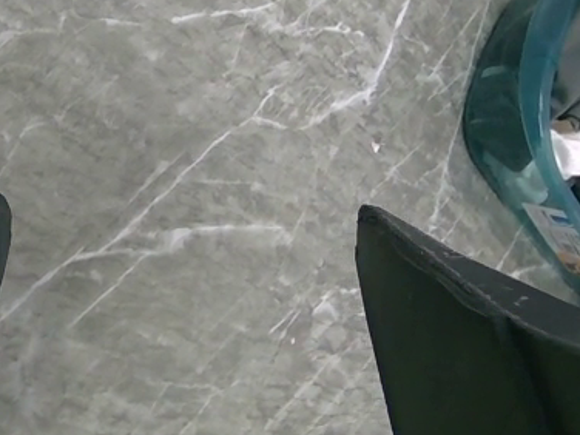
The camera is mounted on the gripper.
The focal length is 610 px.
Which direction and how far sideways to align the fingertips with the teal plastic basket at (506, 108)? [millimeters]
right 250
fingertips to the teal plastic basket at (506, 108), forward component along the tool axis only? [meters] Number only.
0.258
